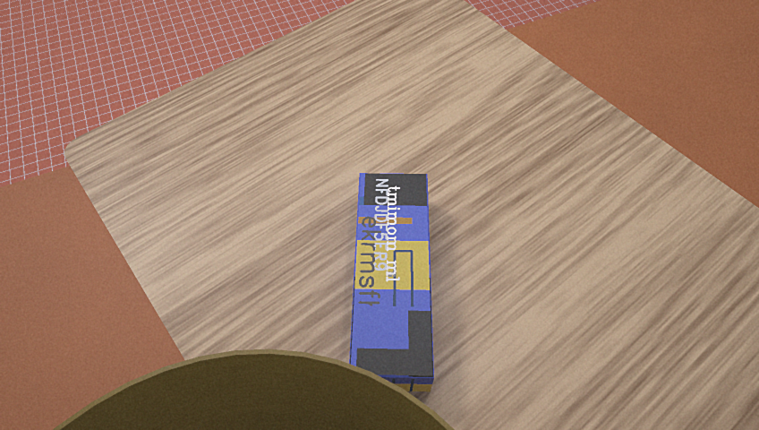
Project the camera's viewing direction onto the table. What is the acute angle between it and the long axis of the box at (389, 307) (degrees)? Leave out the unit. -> 2
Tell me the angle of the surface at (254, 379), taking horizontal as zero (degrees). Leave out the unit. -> 80
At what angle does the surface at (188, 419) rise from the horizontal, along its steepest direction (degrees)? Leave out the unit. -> 75
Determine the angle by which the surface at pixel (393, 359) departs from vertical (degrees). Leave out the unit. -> 90
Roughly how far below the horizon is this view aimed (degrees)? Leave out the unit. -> 58
